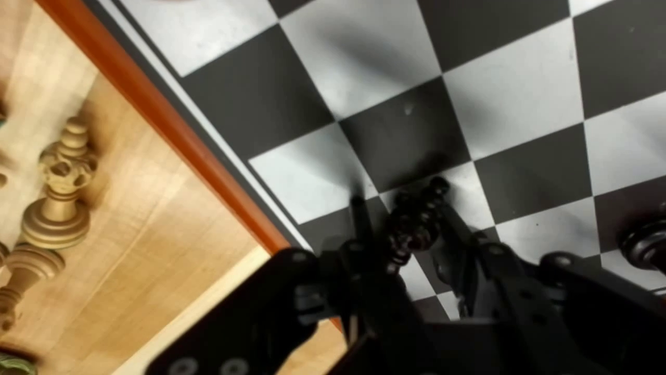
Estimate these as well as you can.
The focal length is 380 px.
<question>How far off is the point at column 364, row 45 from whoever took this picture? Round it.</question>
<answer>12 cm</answer>
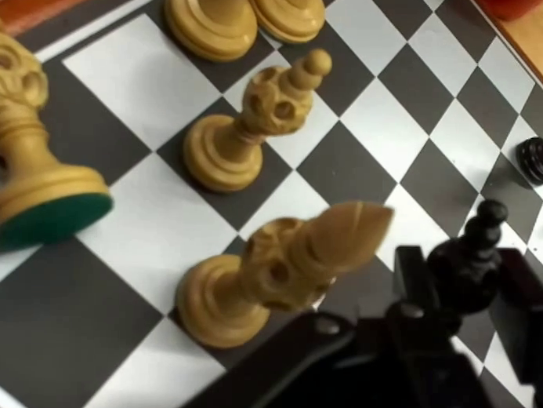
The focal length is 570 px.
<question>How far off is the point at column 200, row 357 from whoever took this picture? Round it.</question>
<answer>18 cm</answer>
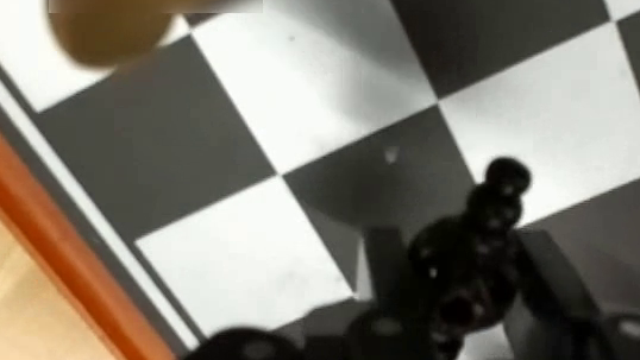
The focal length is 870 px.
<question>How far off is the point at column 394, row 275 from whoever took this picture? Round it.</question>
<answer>15 cm</answer>
